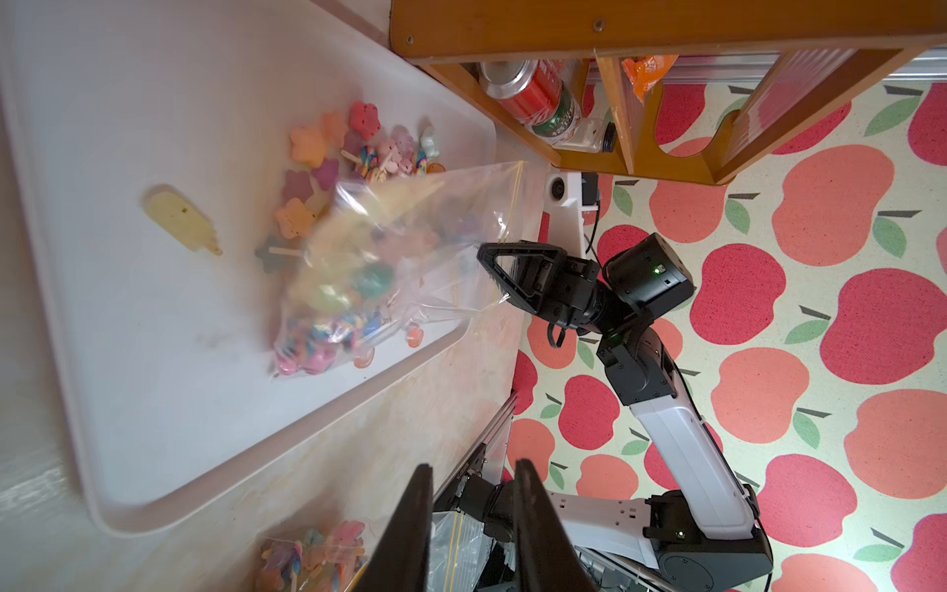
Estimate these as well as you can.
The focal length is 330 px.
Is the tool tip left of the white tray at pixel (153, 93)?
no

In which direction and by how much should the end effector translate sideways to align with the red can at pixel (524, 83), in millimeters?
53 mm to the right

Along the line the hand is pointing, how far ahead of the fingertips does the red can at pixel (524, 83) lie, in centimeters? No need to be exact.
29 cm

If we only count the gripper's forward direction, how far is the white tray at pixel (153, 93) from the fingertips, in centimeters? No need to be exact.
10 cm

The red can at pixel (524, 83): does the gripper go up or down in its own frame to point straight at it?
up

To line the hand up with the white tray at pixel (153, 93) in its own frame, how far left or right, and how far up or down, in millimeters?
136 mm to the left; 95 mm up

